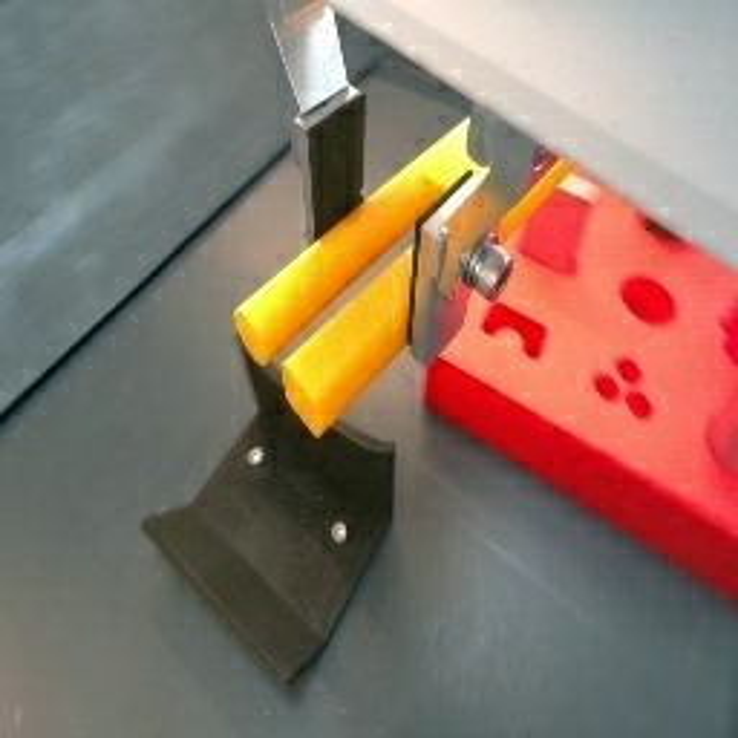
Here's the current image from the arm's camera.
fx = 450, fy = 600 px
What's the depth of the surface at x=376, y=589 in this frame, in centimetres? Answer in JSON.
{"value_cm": 28.9}
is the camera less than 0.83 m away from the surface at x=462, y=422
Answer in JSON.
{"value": true}
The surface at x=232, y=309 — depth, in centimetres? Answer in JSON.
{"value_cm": 40.6}
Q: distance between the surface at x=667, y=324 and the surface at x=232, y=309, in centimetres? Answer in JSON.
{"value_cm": 34.5}
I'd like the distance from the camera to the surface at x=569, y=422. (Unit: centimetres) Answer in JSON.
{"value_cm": 28.1}
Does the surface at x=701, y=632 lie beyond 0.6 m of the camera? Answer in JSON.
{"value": false}
